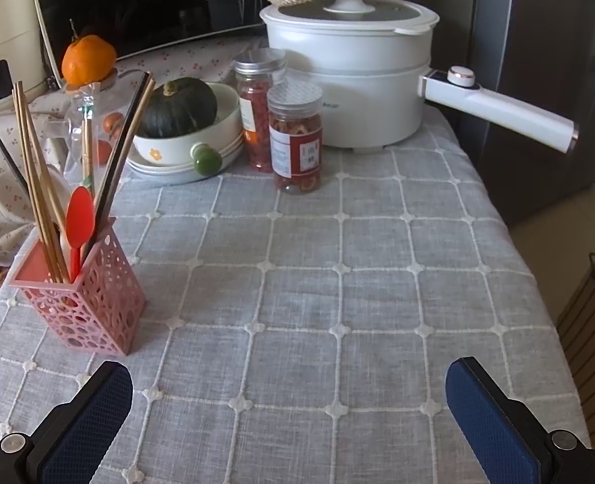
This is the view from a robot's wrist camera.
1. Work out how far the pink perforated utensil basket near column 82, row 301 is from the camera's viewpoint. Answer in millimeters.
232
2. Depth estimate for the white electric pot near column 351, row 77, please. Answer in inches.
15.6
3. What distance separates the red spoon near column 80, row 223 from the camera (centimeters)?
19.1
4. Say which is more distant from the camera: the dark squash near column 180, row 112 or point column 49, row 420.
dark squash near column 180, row 112
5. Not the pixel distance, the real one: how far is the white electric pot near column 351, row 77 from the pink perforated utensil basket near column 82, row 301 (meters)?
0.360
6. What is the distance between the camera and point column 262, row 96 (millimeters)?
387
